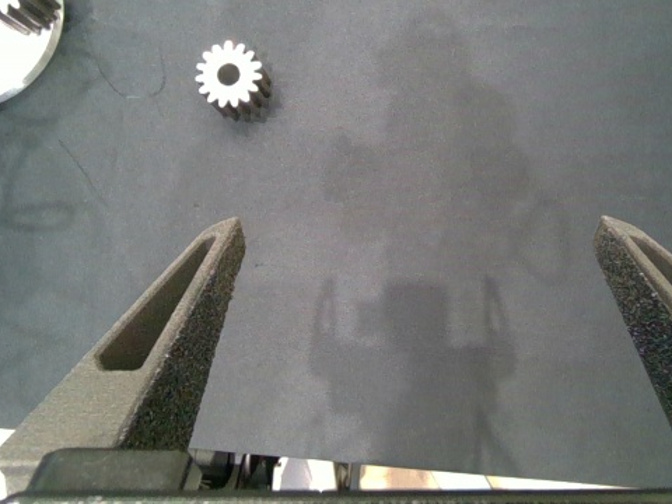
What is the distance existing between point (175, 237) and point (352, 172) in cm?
12.6

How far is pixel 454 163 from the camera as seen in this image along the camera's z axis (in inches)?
11.66

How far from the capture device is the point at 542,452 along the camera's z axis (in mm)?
280

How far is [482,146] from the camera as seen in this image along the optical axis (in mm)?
295

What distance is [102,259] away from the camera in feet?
1.055

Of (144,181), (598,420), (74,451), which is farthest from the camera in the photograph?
(144,181)

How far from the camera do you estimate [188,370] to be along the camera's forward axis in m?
0.092

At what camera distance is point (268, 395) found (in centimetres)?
30.3

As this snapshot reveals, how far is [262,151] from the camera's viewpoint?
31.2 cm

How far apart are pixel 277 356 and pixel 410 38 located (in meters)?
0.231

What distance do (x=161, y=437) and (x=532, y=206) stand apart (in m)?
0.269

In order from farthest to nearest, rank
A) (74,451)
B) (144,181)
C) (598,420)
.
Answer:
1. (144,181)
2. (598,420)
3. (74,451)

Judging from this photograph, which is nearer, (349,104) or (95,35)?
(349,104)

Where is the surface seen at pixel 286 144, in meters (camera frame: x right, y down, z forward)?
(-0.032, -0.072, 0.311)

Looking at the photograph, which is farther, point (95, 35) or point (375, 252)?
point (95, 35)

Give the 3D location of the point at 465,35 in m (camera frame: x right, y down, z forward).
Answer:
(0.088, -0.146, 0.300)

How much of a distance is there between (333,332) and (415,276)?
0.065 m

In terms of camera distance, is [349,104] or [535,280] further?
[349,104]

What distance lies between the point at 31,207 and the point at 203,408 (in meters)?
0.181

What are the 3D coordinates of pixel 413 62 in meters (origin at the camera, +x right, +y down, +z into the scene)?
(0.053, -0.128, 0.303)

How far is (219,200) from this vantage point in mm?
314

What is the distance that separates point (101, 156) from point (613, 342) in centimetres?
36.5

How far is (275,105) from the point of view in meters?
0.313
